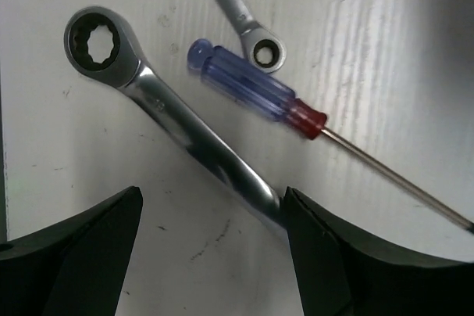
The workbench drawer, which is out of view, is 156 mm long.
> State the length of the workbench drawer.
The workbench drawer is 156 mm long.
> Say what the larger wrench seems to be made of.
It seems to be made of shiny metal.
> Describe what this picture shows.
Two wrenches and a screwdriver lie on a pale, scuffed surface, with dark gripper fingers at the bottom of the view.
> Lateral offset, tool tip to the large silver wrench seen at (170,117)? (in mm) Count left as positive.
+23
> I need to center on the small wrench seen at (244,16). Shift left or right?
right
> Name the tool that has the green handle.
No handle is green; the screwdriver's is blue and red.
